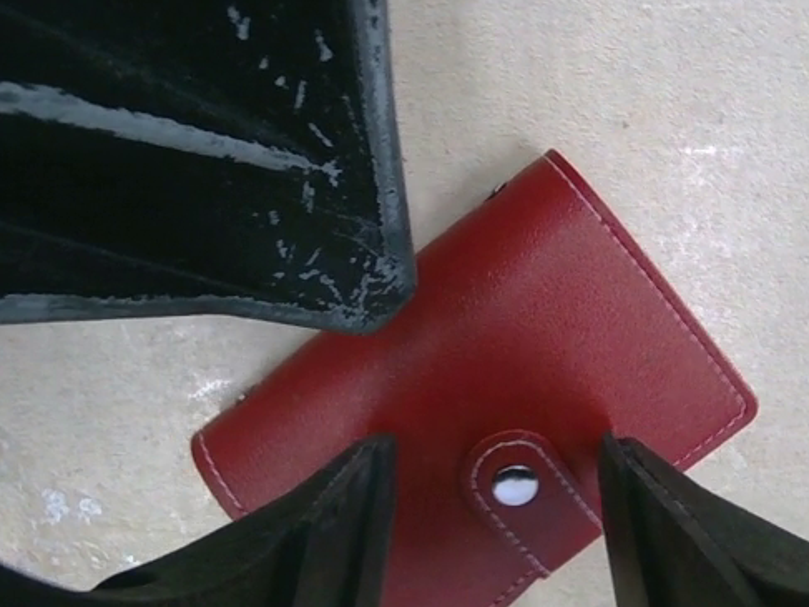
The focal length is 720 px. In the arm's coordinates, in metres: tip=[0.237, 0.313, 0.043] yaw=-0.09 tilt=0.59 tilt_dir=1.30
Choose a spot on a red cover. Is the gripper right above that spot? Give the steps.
Red cover: pixel (545, 348)
Spot straight below the gripper: (493, 458)
Gap right in the image ~ 0.011 m
Gap up in the image ~ 0.023 m
Image right, in the arm's axes = (cos(yaw), sin(yaw)) = (cos(-0.09), sin(-0.09)) = (0.996, -0.090)
Image up, in the arm's axes = (-sin(yaw), cos(yaw)) = (0.090, 0.996)
Move = gap right * image right + gap up * image up = 0.011 * (0.996, -0.090) + 0.023 * (0.090, 0.996) = (0.013, 0.022) m
New position = tip + move = (0.237, 0.313) + (0.013, 0.022) = (0.250, 0.335) m
Length of the move = sqrt(0.013**2 + 0.022**2) = 0.026 m
Lined up (within 0.02 m)? 0.026 >= 0.02, so no
